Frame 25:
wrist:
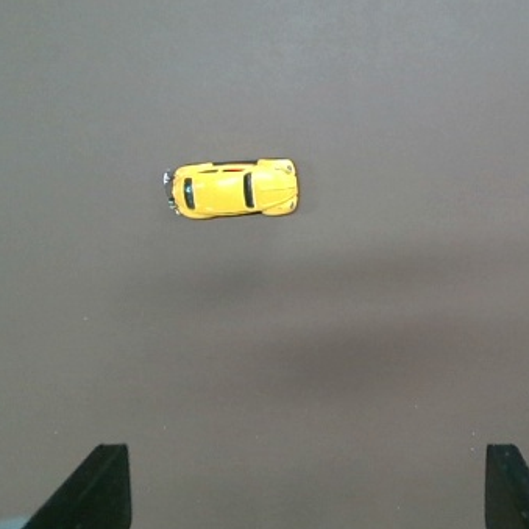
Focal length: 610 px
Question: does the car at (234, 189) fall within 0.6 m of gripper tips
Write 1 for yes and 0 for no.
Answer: 1

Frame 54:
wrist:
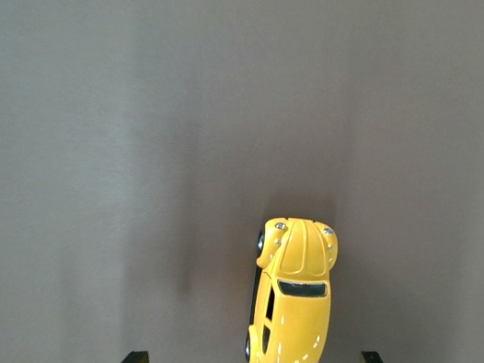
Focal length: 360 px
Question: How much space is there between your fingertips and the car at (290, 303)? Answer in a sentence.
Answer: From the fingertips, the distance to the car at (290, 303) comes to 0.043 m.

